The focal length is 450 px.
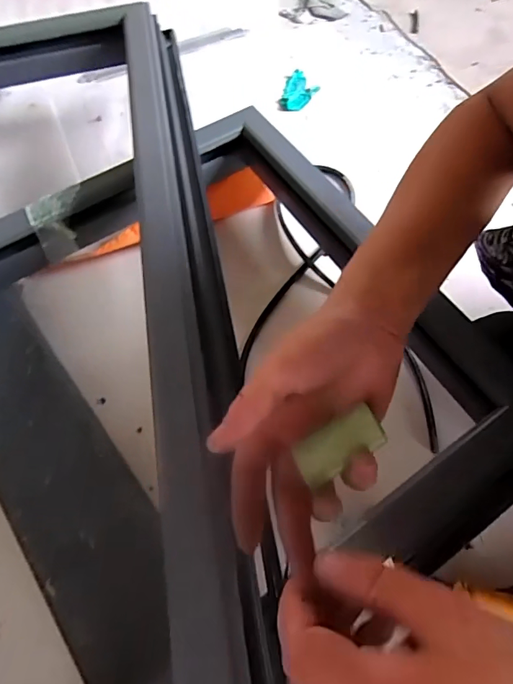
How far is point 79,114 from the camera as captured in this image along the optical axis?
81.8 cm

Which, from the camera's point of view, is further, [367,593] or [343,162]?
[343,162]

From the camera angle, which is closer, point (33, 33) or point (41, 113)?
point (33, 33)

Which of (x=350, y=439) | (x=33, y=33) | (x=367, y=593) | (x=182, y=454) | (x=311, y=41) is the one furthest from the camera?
(x=311, y=41)

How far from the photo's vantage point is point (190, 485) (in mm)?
335

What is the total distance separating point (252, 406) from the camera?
0.255 metres

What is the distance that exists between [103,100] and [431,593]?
0.926m

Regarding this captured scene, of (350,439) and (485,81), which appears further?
(485,81)

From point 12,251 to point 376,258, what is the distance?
0.474 meters

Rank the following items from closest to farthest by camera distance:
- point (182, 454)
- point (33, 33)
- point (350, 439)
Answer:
1. point (350, 439)
2. point (182, 454)
3. point (33, 33)

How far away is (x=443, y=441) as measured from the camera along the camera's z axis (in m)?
0.503

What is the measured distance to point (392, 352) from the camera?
0.915ft

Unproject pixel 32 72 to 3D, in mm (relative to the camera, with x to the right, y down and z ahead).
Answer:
(-343, -418, 655)

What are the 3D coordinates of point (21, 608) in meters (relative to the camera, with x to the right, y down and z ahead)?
(-0.225, 0.249, 0.510)

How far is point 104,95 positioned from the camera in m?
0.835

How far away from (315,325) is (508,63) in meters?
0.882

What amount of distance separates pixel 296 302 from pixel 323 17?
0.773 metres

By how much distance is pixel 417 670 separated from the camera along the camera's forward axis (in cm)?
19.7

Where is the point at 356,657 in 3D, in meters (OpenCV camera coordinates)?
(0.043, 0.125, 0.207)

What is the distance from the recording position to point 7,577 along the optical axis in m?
0.523

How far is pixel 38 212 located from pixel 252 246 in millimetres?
283

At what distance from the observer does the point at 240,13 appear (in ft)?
3.007

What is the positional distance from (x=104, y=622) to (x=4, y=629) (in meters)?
0.142
